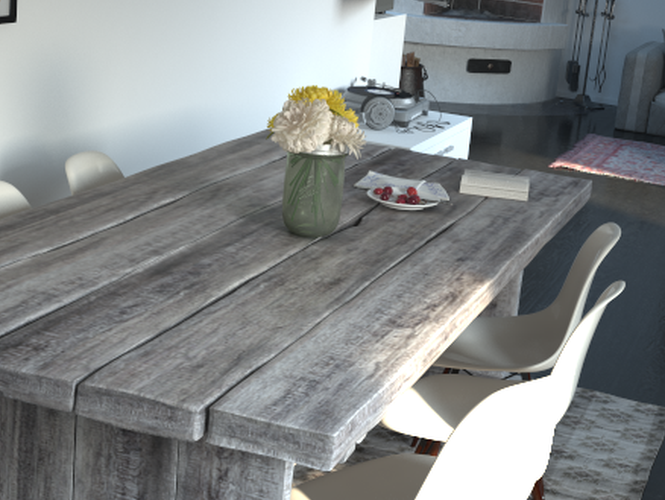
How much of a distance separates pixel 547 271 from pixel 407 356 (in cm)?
368

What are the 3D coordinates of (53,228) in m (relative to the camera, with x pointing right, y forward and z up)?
(-0.64, 3.19, 0.05)

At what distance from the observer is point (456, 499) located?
250 centimetres

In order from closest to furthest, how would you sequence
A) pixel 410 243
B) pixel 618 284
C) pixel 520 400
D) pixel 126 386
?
pixel 126 386
pixel 520 400
pixel 618 284
pixel 410 243

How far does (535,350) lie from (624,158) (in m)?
5.51

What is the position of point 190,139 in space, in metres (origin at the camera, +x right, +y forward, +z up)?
(-0.55, 5.29, 0.43)

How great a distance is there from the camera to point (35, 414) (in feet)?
8.48

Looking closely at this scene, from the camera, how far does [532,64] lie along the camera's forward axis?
1101 centimetres

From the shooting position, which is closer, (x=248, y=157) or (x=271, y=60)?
(x=248, y=157)

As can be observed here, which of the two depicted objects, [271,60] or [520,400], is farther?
[271,60]

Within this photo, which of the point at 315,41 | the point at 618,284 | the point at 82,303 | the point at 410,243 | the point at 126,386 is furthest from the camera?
the point at 315,41

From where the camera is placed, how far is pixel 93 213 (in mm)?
3353

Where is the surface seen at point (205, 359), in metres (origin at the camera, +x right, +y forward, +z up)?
(-0.23, 2.45, -0.20)

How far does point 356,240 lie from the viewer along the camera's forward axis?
10.9ft

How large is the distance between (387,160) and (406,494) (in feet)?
5.49

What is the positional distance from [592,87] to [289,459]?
31.8 ft

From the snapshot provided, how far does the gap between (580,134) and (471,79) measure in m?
1.25

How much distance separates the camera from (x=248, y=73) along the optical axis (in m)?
5.70

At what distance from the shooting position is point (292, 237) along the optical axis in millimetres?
3301

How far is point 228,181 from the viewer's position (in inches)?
150

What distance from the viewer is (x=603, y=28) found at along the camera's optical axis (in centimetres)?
1115

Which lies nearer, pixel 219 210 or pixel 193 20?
pixel 219 210

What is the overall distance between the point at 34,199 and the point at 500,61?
696cm
